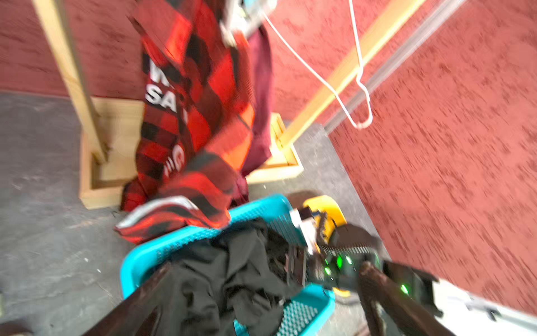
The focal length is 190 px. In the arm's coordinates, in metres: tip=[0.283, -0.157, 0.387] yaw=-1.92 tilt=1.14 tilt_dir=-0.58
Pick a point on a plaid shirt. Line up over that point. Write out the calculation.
Plaid shirt: at (198, 113)
Where the gripper would land: (186, 298)
Error right in the picture: about -0.053 m, after correcting for the viewing angle (in raw pixels, the point is right of the landing spot)
Error up in the picture: about 0.148 m
Picture right, in the arm's axes = (cos(yaw), sin(yaw)) = (cos(-1.92), sin(-1.92)) = (-0.342, -0.940)
Picture up, in the arm's axes = (-sin(yaw), cos(yaw)) = (0.940, -0.342)
Move = error right * picture right + error up * picture up = -0.053 * (-0.342, -0.940) + 0.148 * (0.940, -0.342) = (0.157, -0.001) m
New position = tip + move = (0.283, -0.157) + (0.157, -0.001) = (0.440, -0.158) m
Length of the move = sqrt(0.157^2 + (-0.001)^2) = 0.157 m
Lined up before the move (within 0.02 m)? 0.157 >= 0.02, so no
